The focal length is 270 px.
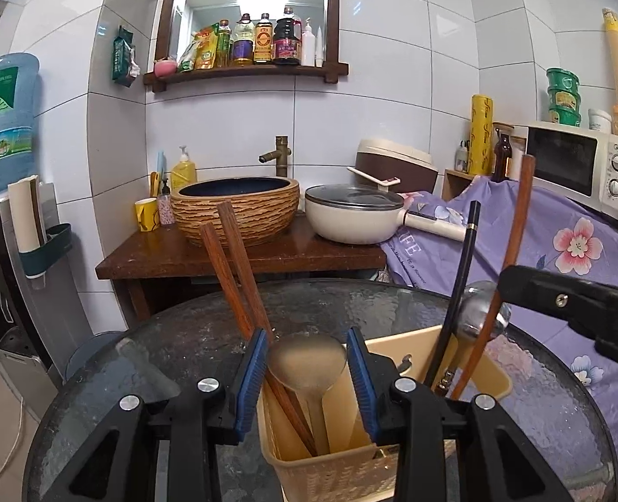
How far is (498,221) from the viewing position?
733mm

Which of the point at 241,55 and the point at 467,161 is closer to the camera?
the point at 241,55

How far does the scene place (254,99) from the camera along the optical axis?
2.943 feet

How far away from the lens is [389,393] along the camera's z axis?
74mm

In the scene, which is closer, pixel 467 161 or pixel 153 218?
pixel 153 218

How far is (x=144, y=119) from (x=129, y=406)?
1.12m

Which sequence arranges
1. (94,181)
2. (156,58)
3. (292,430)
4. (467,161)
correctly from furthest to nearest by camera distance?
(467,161) → (156,58) → (94,181) → (292,430)

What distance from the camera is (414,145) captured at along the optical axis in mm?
1053

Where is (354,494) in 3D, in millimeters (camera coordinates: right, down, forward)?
(33, 174, 135)

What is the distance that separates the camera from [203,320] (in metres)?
0.41

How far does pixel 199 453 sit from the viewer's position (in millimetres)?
47

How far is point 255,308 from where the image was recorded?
132mm

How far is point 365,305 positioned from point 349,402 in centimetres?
31.3

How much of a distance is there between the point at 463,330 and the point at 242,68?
3.181 feet

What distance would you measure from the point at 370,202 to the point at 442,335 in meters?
0.54

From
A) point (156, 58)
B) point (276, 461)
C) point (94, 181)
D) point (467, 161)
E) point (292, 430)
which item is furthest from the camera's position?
point (467, 161)

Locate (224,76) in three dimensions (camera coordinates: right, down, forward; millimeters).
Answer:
(-309, -653, 824)

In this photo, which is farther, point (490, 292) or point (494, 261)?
point (494, 261)

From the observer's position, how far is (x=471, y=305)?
6.26 inches

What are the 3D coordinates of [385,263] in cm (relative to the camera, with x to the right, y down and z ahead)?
(19.9, 3.1, 68.9)

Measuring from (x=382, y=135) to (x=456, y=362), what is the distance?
104.3cm

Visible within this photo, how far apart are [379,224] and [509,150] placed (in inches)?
25.91

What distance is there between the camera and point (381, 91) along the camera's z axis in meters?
0.95
